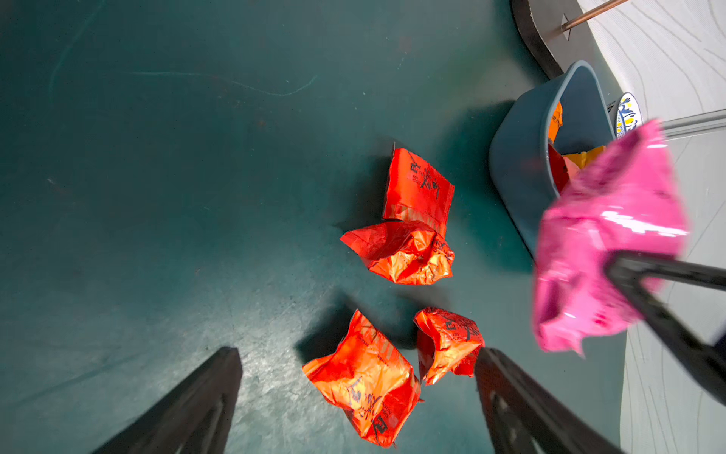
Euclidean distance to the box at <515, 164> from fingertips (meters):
0.24
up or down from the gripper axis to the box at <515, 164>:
up
